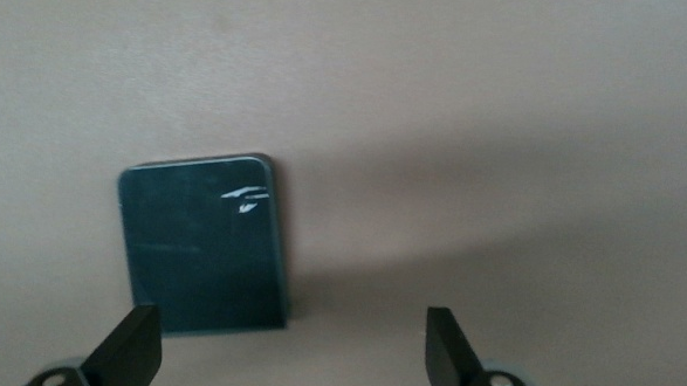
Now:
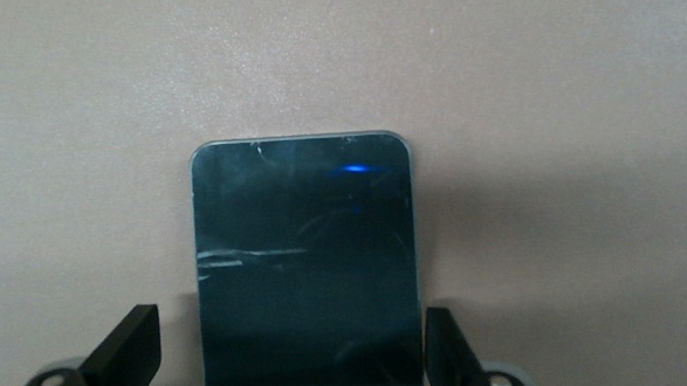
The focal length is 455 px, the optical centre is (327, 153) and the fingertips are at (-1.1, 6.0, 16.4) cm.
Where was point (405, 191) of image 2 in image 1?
[265, 199]
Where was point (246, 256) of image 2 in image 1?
[162, 247]
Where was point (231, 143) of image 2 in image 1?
[144, 168]
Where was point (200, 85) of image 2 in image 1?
[123, 122]
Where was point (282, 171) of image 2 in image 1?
[182, 187]
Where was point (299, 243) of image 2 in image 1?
[196, 236]
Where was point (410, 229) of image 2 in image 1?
[270, 226]
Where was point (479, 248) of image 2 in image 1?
[322, 226]
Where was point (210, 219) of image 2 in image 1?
[133, 221]
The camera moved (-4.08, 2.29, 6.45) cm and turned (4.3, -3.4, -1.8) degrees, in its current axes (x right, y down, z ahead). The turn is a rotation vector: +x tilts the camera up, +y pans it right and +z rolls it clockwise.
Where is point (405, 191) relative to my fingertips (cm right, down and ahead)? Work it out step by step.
Same point in image 1: (265, 199)
Lens distortion: small
With the camera's turn undone = (265, 199) rotated by (-4.3, 3.4, 1.8) degrees = (290, 232)
Shift in x = 290 - 405 = -115 px
Pixels from centre = 290 - 327 = -37 px
Depth = (focal length · move right - pixels from centre · move ahead) / shift = (455 · (-4.08) - (-37) · 6.45) / (-115) = (-1856.4 - (-238.65)) / (-115) = -1617.75 / (-115) = 14.1 cm
Right of the camera = (x - centre x) · depth / focal length = (405 - 327) · 14.1 / 455 = 2.4 cm
Down from the camera = (y - centre y) · depth / focal length = (191 - 153) · 14.1 / 455 = 1.2 cm
From the fingertips = (right, down, depth) - fingertips = (2.4, 1.2, 14.1) - (-1.1, 6.0, 16.4) = (3.5, -4.8, -2.3) cm
Between the fingers? no
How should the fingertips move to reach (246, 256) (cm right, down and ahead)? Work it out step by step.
Same point in image 1: (162, 247)
Lens distortion: small
With the camera's turn undone = (162, 247) rotated by (-4.3, 3.4, 1.8) degrees = (186, 276)
Shift in x = 186 - 246 = -60 px
Pixels from centre = 186 - 327 = -141 px
Depth = (focal length · move right - pixels from centre · move ahead) / shift = (455 · (-4.08) - (-141) · 6.45) / (-60) = (-1856.4 - (-909.45)) / (-60) = -946.95 / (-60) = 15.8 cm
Right of the camera = (x - centre x) · depth / focal length = (246 - 327) · 15.8 / 455 = -2.8 cm
Down from the camera = (y - centre y) · depth / focal length = (256 - 153) · 15.8 / 455 = 3.6 cm
From the fingertips = (right, down, depth) - fingertips = (-2.8, 3.6, 15.8) - (-1.1, 6.0, 16.4) = (-1.7, -2.4, -0.6) cm
Between the fingers? no
